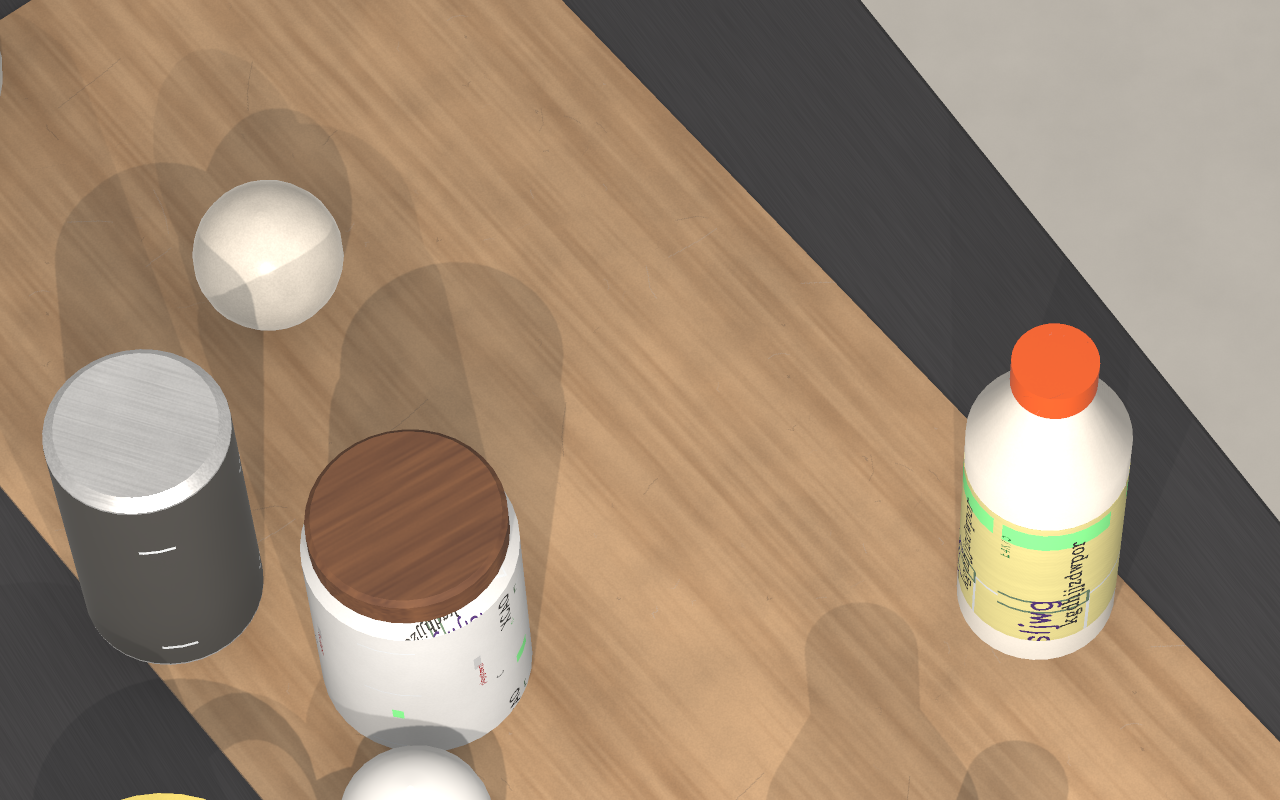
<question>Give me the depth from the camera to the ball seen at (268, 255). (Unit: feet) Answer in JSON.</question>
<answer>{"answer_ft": 5.8}</answer>
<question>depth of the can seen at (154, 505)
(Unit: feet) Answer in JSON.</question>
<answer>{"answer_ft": 5.4}</answer>
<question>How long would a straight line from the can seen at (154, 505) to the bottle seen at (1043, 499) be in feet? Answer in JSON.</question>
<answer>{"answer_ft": 1.0}</answer>
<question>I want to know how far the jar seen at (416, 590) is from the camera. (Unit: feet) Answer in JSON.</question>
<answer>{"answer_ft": 5.4}</answer>
